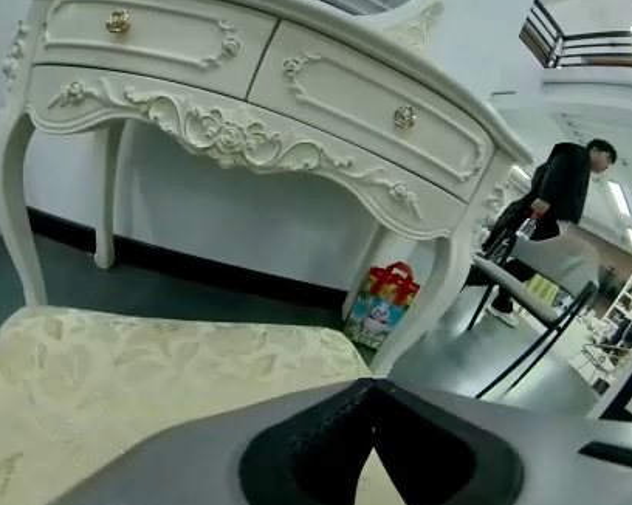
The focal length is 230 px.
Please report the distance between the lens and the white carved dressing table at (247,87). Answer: 0.275 metres.
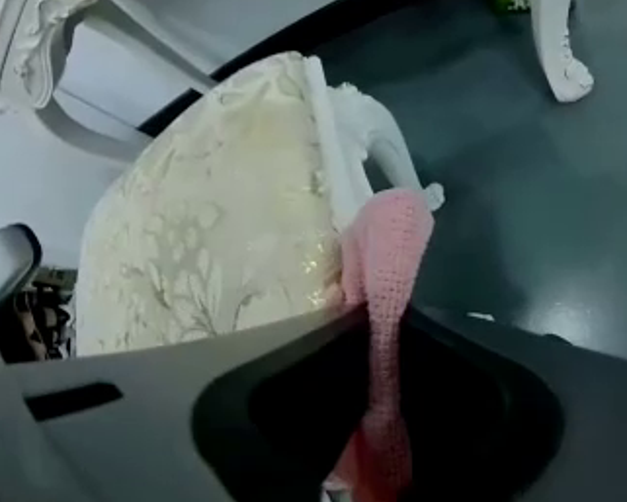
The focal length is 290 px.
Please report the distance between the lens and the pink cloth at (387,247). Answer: 0.106 metres.
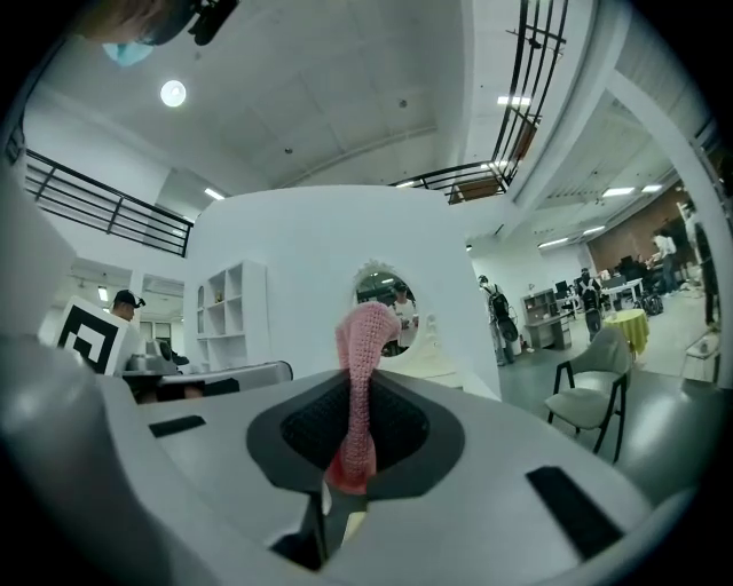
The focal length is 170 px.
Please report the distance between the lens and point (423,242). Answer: 1.119 metres.
